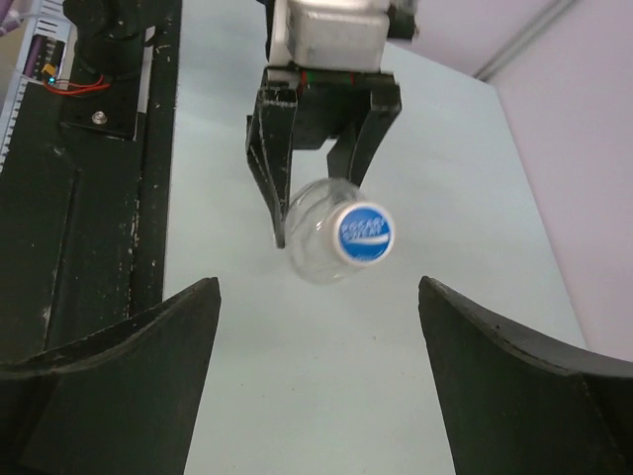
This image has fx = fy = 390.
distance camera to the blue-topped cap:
176 mm.
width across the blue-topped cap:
29 mm.
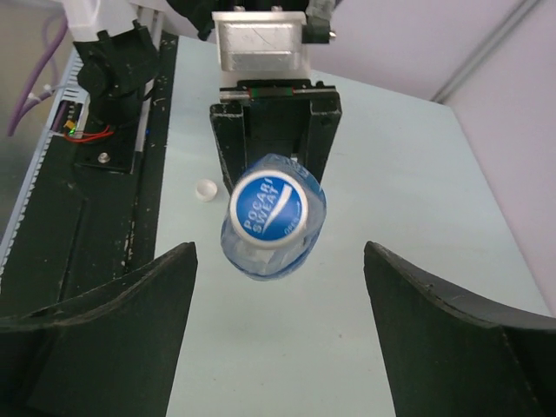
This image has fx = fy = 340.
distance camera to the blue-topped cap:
124 mm.
